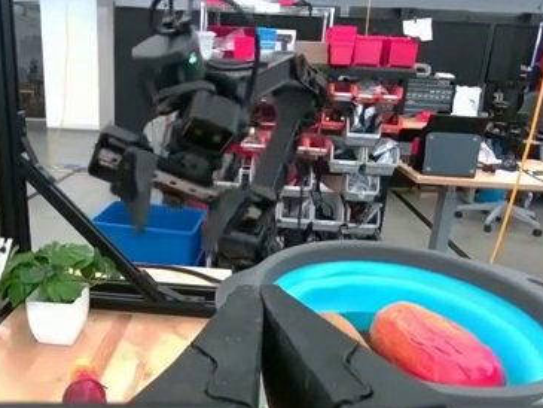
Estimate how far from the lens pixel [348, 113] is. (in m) Roughly 2.238 metres
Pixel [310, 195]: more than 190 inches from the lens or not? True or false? False
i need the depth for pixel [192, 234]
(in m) Roughly 2.223 metres
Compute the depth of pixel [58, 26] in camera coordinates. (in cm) Roughly 482.2 centimetres
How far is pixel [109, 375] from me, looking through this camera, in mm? Roughly 568 millimetres
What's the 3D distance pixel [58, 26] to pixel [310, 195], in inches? Roughly 152.7 inches
